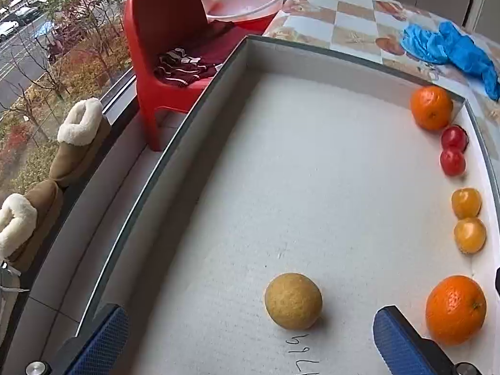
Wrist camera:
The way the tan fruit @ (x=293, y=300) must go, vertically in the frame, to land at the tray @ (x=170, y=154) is up.
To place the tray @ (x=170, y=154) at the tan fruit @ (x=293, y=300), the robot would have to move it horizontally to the right in the image.
